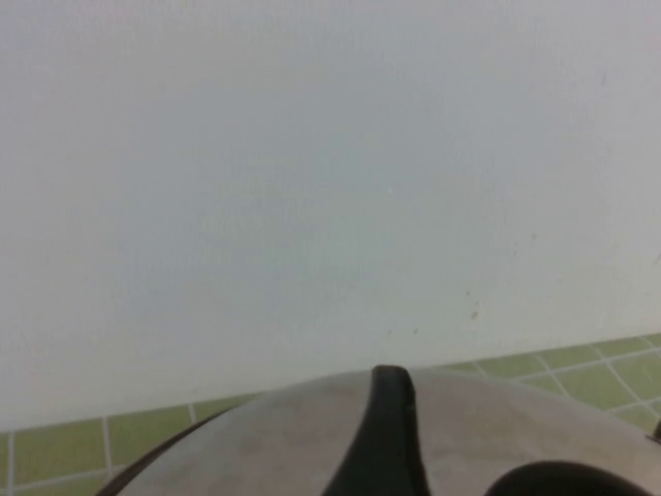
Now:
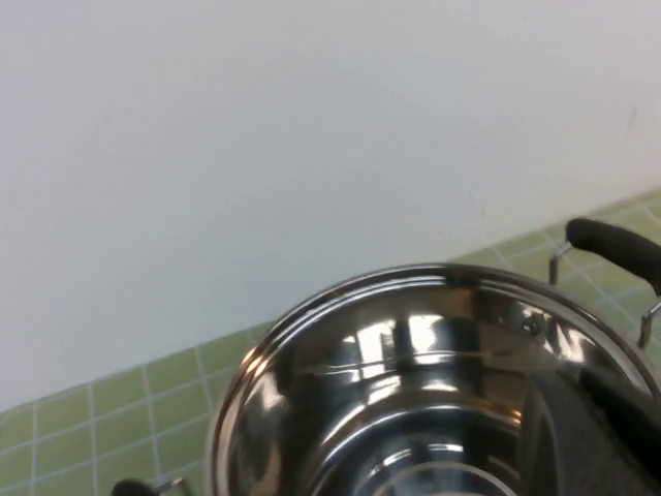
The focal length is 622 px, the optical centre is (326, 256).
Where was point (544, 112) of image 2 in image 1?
[555, 202]
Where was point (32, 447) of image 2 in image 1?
out of view
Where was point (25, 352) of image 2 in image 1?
out of view
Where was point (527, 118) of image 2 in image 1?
[534, 205]
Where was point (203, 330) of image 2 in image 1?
[21, 423]
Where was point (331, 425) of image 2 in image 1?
out of view
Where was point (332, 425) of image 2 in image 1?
out of view
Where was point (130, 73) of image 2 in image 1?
out of view
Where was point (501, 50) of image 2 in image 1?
[533, 105]
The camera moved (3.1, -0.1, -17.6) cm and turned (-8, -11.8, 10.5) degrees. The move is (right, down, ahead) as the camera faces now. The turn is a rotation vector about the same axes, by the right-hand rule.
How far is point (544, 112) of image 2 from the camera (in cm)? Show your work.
Same point in image 1: (555, 202)
Lens distortion: small
Without the rotation = (555, 202) rotated by (8, 11.8, -10.5) degrees = (699, 43)
Shift in x = 699 - 544 = 155 px
Pixels from centre = 699 - 326 = 373 px
Depth = (focal length * move right - pixels from centre * move ahead) / shift = (622 * 3.1 - 373 * (-17.6)) / 155 = (1928.2 - (-6564.8)) / 155 = 8493 / 155 = 54.8 cm
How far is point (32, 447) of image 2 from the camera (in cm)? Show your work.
Same point in image 1: out of view, so can't triangulate
Depth: about 54.5 cm
